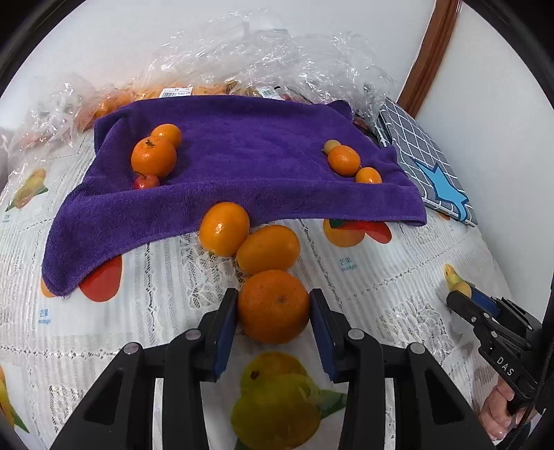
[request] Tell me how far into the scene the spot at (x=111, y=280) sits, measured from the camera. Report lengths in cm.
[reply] About 11.2 cm
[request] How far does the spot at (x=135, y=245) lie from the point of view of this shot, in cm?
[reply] About 12.8 cm
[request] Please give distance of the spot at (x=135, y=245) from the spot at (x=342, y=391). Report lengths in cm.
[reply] About 17.0 cm
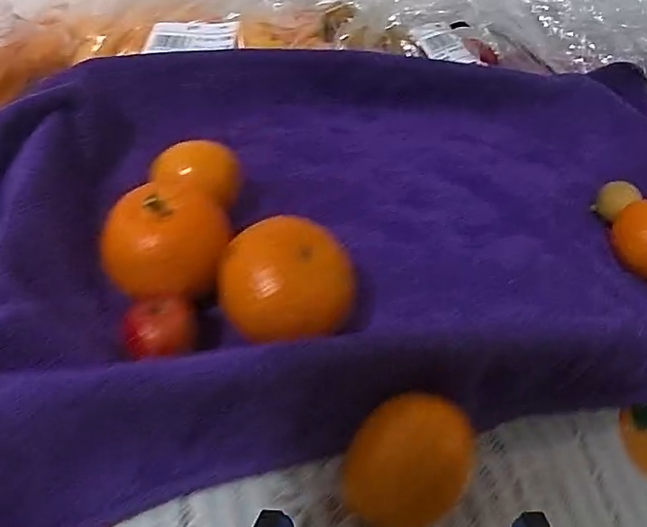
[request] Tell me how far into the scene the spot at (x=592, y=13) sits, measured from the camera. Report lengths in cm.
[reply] About 34.0 cm
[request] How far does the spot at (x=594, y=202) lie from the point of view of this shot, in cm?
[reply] About 25.8 cm
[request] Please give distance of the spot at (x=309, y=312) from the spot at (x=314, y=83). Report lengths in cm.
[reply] About 17.5 cm
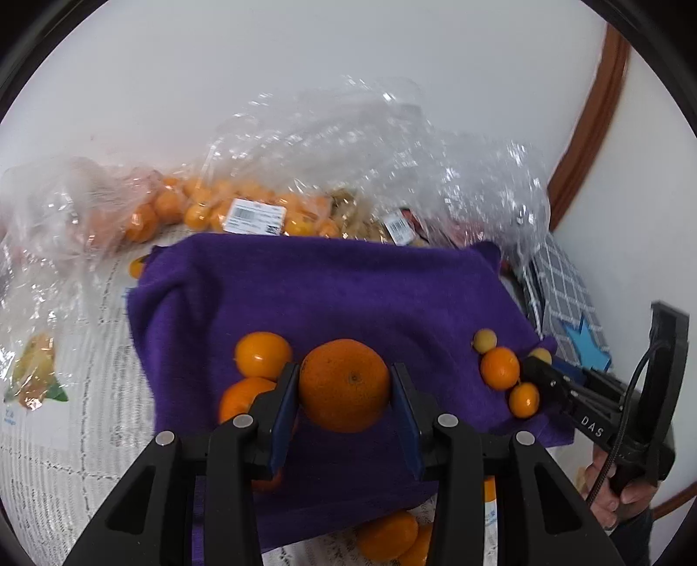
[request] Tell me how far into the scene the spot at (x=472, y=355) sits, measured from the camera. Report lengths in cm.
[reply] About 23.1 cm
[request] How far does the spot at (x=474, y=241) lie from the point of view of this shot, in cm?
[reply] About 31.5 cm
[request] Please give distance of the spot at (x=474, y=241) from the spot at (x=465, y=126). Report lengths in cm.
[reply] About 21.0 cm
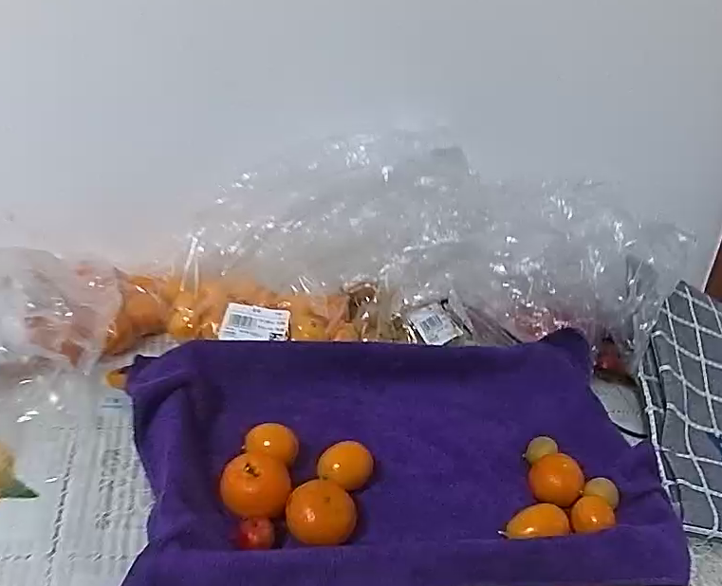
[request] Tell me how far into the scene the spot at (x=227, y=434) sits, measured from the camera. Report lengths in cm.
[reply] About 39.5 cm
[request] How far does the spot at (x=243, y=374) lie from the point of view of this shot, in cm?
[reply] About 44.1 cm
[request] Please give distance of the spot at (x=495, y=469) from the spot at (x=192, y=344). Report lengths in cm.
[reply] About 24.6 cm
